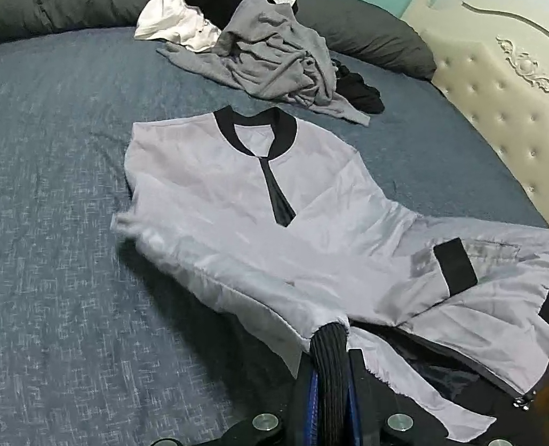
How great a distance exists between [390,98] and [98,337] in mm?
1110

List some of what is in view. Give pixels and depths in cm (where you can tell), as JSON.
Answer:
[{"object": "black pocket strip", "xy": [454, 267]}, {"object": "bed", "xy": [9, 280]}, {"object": "black collar", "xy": [254, 125]}, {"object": "black ribbed cuff", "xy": [329, 349], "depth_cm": 11.0}]

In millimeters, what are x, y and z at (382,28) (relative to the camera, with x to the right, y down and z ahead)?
(390, -804, 1124)

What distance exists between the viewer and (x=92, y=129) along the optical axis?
1.701 ft

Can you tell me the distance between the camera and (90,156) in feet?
1.582

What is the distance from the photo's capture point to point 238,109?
697mm

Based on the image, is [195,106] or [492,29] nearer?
[195,106]

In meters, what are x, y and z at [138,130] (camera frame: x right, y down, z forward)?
(-0.224, -0.156, 0.499)

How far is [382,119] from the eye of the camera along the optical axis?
0.929 m

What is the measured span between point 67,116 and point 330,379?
2.134ft

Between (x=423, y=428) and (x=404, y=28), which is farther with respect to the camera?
(x=404, y=28)

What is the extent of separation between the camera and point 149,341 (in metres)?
0.345

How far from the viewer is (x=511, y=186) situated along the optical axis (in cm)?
96.5

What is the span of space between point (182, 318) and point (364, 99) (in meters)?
0.801

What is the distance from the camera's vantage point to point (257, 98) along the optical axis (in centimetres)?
75.1

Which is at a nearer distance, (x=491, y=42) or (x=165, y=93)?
(x=165, y=93)

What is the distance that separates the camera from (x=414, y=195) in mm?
738

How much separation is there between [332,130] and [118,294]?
1.987 ft
